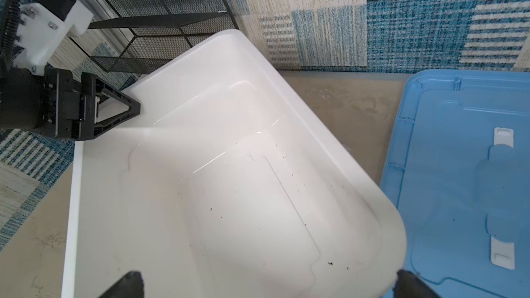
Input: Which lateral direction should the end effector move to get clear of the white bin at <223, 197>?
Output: right
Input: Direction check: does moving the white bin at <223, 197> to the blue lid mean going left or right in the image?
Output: right
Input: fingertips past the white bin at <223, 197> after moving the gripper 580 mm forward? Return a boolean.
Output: True
